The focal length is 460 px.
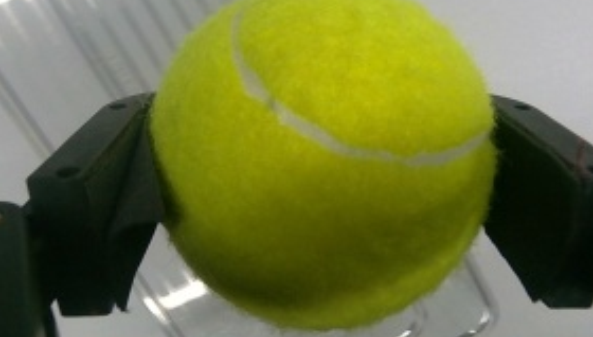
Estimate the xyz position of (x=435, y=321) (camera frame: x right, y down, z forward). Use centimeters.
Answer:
(7.3, 8.0, 24.4)

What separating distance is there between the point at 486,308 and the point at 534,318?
0.095ft

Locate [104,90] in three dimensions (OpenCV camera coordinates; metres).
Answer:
(-0.085, -0.035, 0.203)

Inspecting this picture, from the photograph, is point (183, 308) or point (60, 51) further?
point (183, 308)

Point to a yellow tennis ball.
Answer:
[327,147]

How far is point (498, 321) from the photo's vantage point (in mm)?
247

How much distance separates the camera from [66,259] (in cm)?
7.6

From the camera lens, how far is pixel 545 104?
21.9 cm

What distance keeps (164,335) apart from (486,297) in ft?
0.55

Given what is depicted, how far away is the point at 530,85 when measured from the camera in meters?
0.22

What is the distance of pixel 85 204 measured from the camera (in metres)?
0.07

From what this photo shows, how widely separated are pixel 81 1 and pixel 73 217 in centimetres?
15.5

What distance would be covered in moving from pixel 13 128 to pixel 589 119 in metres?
0.27

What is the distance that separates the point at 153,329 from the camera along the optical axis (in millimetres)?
234

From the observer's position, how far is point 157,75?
0.20 meters

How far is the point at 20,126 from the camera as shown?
0.20 m
